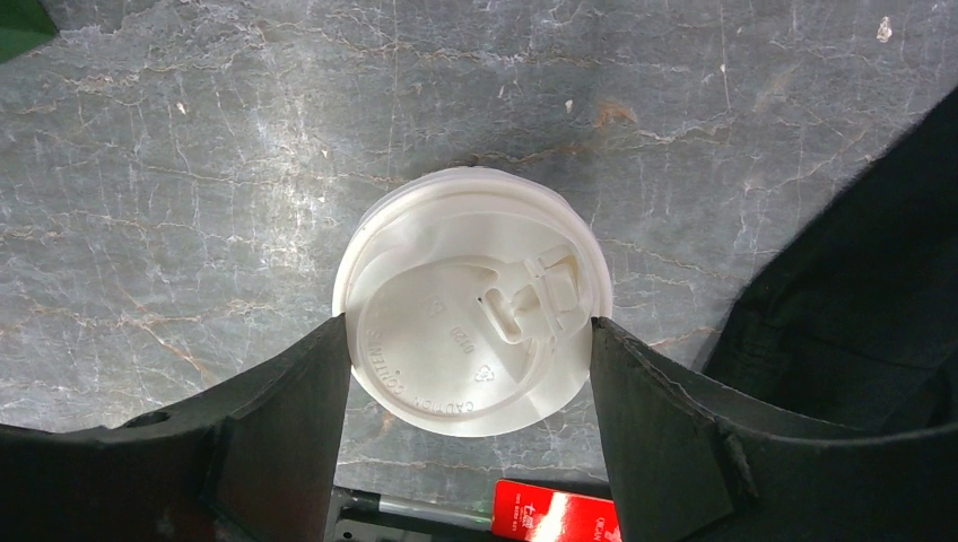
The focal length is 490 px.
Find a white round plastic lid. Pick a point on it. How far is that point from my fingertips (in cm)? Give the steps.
Where the fingertips would meet: pixel (471, 327), depth ≈ 15.0 cm
White round plastic lid: pixel (473, 285), depth ≈ 14.1 cm
Forward = object depth - fingertip depth = 14.1 - 15.0 = -0.9 cm
Right of the fingertips ≈ 0.1 cm
Down from the fingertips ≈ -1.3 cm
Straight-line distance = √(forward² + right² + down²) = √((-0.9)² + 0.1² + (-1.3)²) = 1.6 cm
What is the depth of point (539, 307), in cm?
14.3
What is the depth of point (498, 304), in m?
0.14
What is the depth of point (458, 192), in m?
0.14
